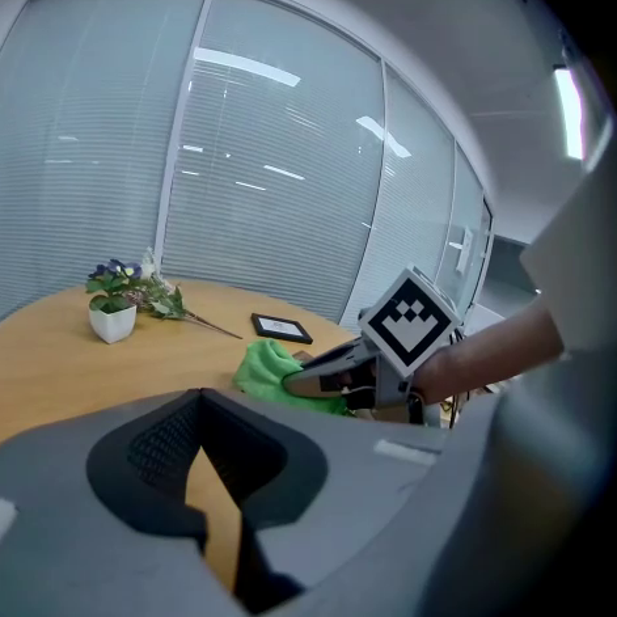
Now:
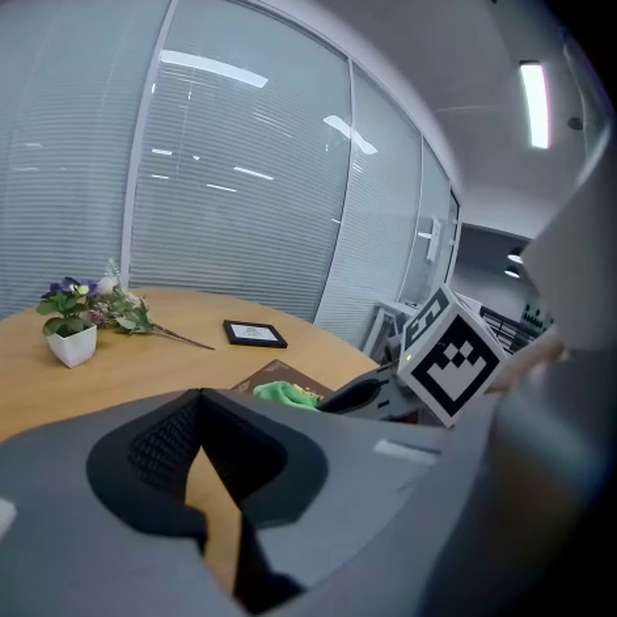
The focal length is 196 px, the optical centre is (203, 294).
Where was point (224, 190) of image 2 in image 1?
[254, 188]
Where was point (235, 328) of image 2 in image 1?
[262, 321]
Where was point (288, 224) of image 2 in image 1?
[318, 224]
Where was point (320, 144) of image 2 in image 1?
[352, 146]
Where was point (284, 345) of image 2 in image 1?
[310, 341]
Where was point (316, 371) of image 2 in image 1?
hidden
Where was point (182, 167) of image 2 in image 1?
[215, 163]
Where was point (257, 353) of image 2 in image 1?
[283, 345]
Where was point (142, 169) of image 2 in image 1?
[178, 165]
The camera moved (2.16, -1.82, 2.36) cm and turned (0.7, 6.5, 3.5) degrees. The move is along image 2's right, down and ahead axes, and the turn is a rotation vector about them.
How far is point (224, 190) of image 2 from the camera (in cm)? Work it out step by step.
Same point in image 1: (254, 188)
Lens distortion: too large to triangulate
Estimated depth: about 76.7 cm
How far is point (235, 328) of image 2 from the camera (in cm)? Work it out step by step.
Same point in image 1: (262, 321)
Lens distortion: small
Corrected for the turn = (262, 321) rotated by (-0.7, -6.5, -3.5) degrees = (240, 320)
Parallax in y = 320 - 328 = -8 px, too small to triangulate
Estimated depth: about 52.4 cm
